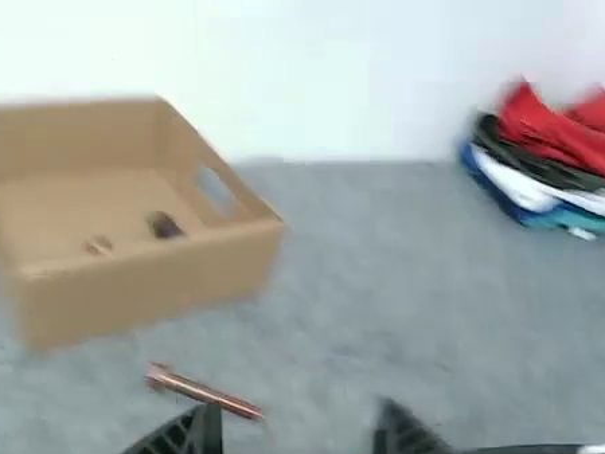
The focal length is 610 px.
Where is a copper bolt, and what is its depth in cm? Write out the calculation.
Position in the image: (162, 378)
Edges: (147, 372), (261, 411)
Size in the image = sqrt((261 - 147)^2 + (411 - 372)^2) = 120 px
Physical size: about 7.7 cm
Depth = focal length * physical size / size in the image = 610 * 7.7 / 120 = 39.1 cm
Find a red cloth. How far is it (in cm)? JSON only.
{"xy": [594, 136], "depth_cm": 67.5}
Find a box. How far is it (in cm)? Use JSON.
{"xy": [63, 183], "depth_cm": 51.4}
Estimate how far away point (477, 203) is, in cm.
68.0
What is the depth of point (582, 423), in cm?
46.4
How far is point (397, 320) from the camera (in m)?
0.497
